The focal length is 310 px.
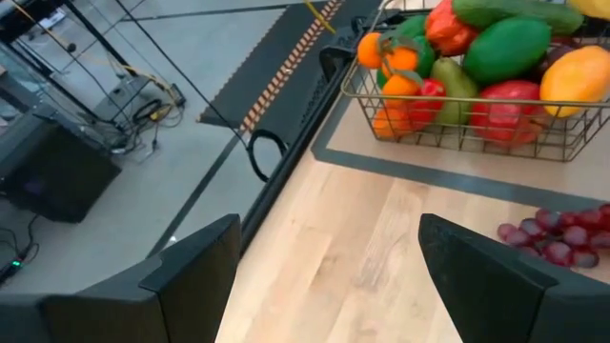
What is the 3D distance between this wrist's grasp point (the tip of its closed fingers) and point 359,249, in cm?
29.1

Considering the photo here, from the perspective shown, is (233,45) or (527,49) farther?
(233,45)

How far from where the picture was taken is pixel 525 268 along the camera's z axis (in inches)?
2.58

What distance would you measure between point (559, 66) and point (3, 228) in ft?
10.459

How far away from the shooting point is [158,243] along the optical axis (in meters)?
1.683

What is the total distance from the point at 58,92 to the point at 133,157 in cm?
94.4

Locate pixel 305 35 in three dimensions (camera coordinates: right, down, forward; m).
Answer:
(-0.014, -1.080, 2.392)

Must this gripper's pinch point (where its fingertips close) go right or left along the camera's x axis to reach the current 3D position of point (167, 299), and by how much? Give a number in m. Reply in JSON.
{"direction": "left", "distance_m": 0.038}

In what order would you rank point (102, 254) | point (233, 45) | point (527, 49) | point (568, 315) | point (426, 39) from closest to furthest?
point (568, 315) → point (527, 49) → point (426, 39) → point (102, 254) → point (233, 45)

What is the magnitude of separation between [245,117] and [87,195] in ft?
3.881

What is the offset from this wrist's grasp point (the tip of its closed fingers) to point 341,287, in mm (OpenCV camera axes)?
(31, 115, 256)

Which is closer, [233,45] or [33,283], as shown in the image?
[33,283]

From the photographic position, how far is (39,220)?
219.7cm

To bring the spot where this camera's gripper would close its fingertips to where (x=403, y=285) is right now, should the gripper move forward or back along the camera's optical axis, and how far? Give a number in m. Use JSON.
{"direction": "forward", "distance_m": 0.234}

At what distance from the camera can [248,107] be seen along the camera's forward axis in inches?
83.05

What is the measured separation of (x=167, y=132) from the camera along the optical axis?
229.0 cm

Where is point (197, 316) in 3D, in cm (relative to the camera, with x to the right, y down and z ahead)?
(-2.6, 3.4, 7.4)

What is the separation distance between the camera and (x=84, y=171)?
1992mm

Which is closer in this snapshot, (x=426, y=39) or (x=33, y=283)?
(x=426, y=39)

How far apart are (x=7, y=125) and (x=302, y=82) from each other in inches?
72.36

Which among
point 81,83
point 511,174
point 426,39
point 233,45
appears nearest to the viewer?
point 511,174

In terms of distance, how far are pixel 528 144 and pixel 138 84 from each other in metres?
2.940

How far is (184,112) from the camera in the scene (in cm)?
237.6

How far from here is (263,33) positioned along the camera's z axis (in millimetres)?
2683

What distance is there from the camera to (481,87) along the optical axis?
15.28 inches

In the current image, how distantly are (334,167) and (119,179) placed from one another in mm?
2163

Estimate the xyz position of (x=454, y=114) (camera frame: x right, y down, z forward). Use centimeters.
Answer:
(19.1, -7.8, 40.0)
